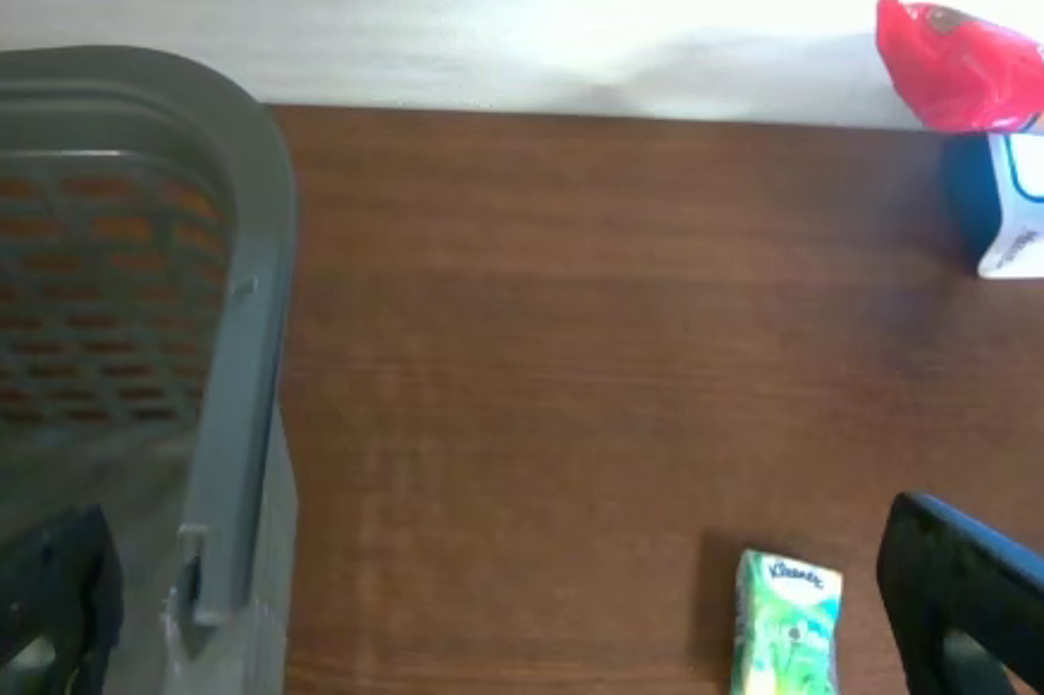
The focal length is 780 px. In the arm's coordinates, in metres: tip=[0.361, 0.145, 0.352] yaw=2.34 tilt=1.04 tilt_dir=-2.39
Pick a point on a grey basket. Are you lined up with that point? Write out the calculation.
Grey basket: at (15, 208)
Going straight down, the gripper lands: below the image
Error right in the image ~ -0.174 m
Error up in the image ~ 0.146 m
Image right, in the arm's axes = (cos(yaw), sin(yaw)) = (cos(2.34), sin(2.34)) = (-0.696, 0.718)
Image up, in the arm's axes = (-sin(yaw), cos(yaw)) = (-0.718, -0.696)
Move = error right * image right + error up * image up = -0.174 * (-0.696, 0.718) + 0.146 * (-0.718, -0.696) = (0.016, -0.227) m
Target = tip + move = (0.361, 0.145) + (0.016, -0.227) = (0.377, -0.082) m
Distance to move = sqrt(0.016**2 + (-0.227)**2) = 0.228 m
Lined up (within 0.02 m)? 0.228 >= 0.02, so no
